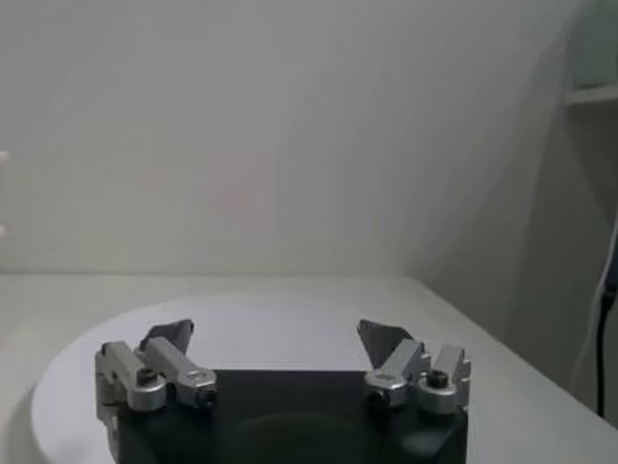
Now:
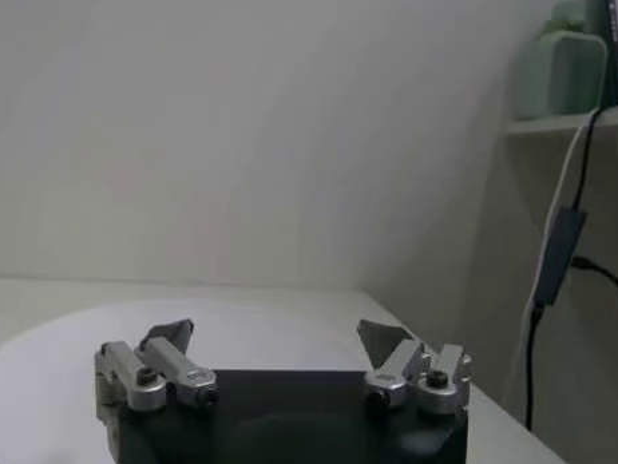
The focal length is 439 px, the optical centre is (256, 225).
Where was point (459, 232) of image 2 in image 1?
[513, 211]
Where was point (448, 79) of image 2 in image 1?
[501, 48]
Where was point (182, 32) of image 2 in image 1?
[217, 14]
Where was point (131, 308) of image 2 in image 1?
[182, 305]
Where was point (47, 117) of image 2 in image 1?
[83, 110]
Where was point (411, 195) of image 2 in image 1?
[461, 175]
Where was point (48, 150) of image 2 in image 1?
[86, 144]
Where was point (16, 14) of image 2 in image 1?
[47, 5]
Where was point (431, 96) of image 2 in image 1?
[482, 68]
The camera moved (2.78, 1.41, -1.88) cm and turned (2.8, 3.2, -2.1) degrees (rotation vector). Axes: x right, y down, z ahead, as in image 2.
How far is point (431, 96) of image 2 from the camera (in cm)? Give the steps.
In image 1: (482, 68)
Lens distortion: small
Corrected for the turn = (482, 68) rotated by (-2.8, -3.2, 2.1) degrees = (454, 103)
Parallax in x = 454 − 431 = 23 px
Pixels from centre = 454 − 256 = 198 px
Depth = (focal length × move right − pixels from centre × move ahead) ÷ parallax = (439 × 2.78 − 198 × (-1.88)) ÷ 23 = (1220.42 − (-372.24)) ÷ 23 = 1592.66 ÷ 23 = 69.2 cm
